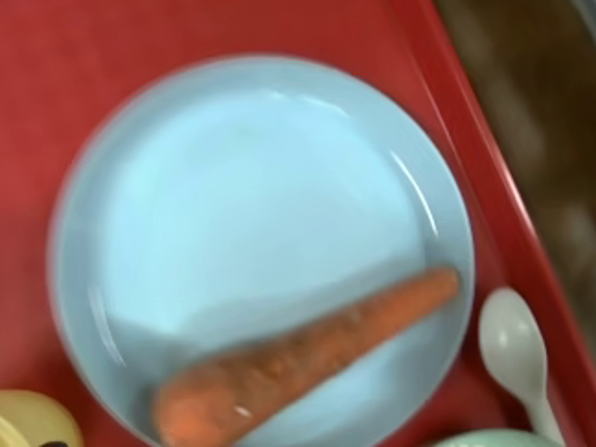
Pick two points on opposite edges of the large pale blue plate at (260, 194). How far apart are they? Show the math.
Real size: about 18.7 cm
Opposite edges: (50, 265), (471, 265)
Size in the image = 471 - 50 = 421 px
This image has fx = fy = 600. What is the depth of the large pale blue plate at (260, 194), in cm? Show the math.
Distance = focal length * real size / size in the image = 600 * 18.7 / 421 = 26.7 cm
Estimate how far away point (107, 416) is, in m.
0.268
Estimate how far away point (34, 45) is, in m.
0.273
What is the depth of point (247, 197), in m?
0.283
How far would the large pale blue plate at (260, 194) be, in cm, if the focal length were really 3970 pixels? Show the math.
Distance = focal length * real size / size in the image = 3970 * 18.7 / 421 = 176.3 cm
